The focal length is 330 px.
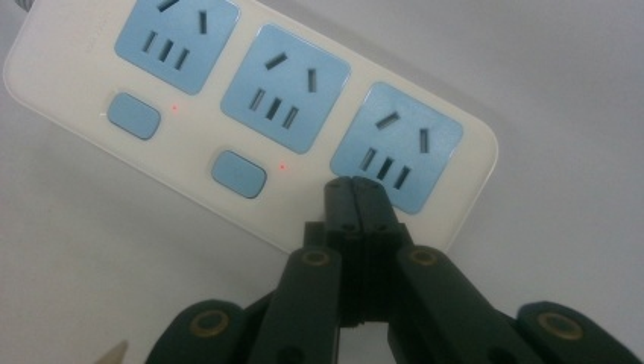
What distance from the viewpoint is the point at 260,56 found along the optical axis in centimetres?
11.0

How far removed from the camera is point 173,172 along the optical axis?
0.113 m

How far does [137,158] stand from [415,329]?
102 millimetres

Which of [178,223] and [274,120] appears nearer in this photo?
[274,120]

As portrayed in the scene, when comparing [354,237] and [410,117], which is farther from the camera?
[410,117]

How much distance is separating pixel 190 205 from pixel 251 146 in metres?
0.050

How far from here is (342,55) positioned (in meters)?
0.109

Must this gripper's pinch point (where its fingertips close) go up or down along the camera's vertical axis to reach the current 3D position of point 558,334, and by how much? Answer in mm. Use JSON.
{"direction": "down", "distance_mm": 18}

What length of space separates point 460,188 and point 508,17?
0.266 ft

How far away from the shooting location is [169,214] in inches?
5.60

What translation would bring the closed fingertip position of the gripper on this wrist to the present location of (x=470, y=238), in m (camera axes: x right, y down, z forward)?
(0.053, 0.017, 0.025)

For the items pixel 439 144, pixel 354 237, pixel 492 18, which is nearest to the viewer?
pixel 354 237

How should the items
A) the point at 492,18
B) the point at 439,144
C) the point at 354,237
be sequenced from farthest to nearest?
the point at 492,18 → the point at 439,144 → the point at 354,237

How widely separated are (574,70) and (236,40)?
135mm

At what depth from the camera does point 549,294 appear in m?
0.136

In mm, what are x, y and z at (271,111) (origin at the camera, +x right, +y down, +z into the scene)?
(-17, -23, 110)

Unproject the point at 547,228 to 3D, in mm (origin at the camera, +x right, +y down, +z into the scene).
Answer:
(94, 19, 136)

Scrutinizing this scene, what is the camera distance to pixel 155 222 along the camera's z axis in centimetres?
14.2

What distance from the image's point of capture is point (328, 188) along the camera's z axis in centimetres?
10.9

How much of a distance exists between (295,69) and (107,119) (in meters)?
0.067

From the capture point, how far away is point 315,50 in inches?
4.30

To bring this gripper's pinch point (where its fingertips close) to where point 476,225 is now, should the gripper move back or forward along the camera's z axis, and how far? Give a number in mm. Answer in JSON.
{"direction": "forward", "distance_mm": 25}

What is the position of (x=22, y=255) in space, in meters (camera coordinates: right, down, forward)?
(-0.133, 0.033, 0.145)

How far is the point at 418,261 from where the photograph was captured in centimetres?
7.0

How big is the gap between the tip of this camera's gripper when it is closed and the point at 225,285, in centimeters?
7.0

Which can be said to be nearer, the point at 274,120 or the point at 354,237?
the point at 354,237

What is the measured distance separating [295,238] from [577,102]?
12.7cm
